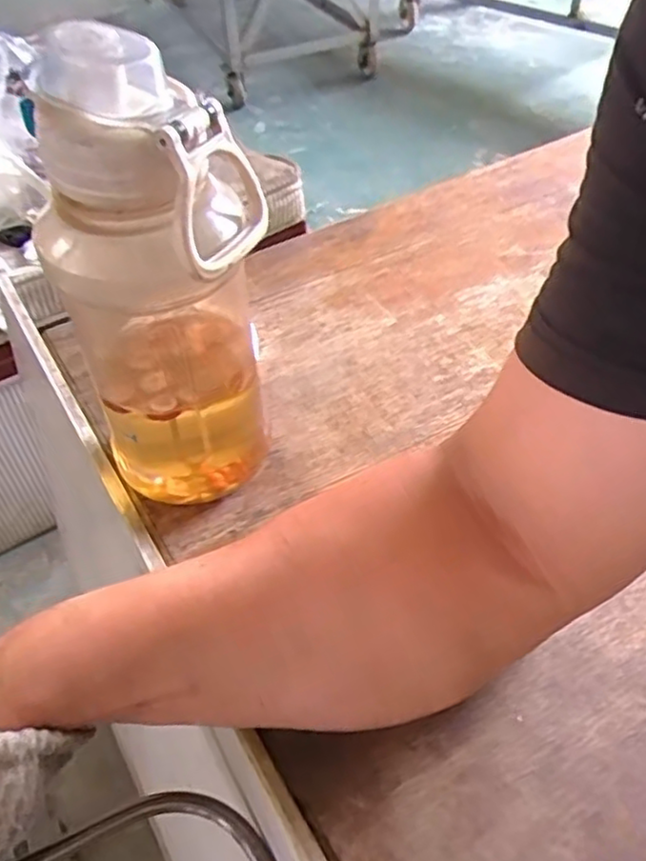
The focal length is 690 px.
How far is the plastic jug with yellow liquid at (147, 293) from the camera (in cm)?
34.5
